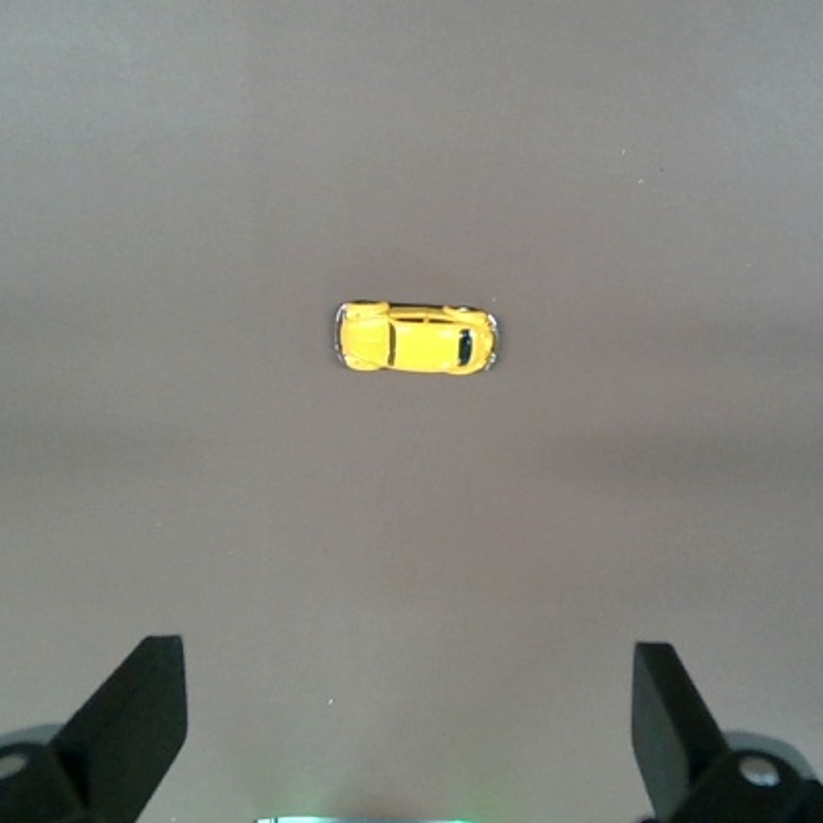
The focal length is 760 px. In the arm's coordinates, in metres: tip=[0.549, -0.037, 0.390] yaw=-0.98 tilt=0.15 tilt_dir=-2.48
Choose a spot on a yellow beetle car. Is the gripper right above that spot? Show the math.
Yellow beetle car: pixel (436, 339)
Where the gripper would land: (437, 328)
Gap right in the image ≈ -0.001 m
Gap up in the image ≈ -0.008 m
Image right, in the arm's axes = (cos(yaw), sin(yaw)) = (cos(-0.98), sin(-0.98)) = (0.557, -0.830)
Image up, in the arm's axes = (-sin(yaw), cos(yaw)) = (0.830, 0.557)
Move = gap right * image right + gap up * image up = -0.001 * (0.557, -0.830) + (-0.008) * (0.830, 0.557) = (-0.007, -0.004) m
Target = tip + move = (0.549, -0.037) + (-0.007, -0.004) = (0.542, -0.041) m
Distance to move = sqrt((-0.007)^2 + (-0.004)^2) = 0.008 m
Lined up (within 0.02 m)? 0.008 < 0.02, so yes
